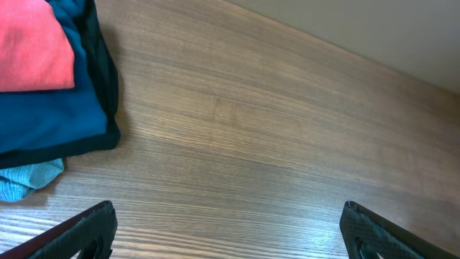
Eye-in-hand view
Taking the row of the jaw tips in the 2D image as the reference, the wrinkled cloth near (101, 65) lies above it.
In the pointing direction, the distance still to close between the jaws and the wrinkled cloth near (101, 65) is 23 centimeters.
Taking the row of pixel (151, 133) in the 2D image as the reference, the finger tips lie below it.
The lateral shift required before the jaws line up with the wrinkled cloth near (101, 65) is 16 centimeters to the left.
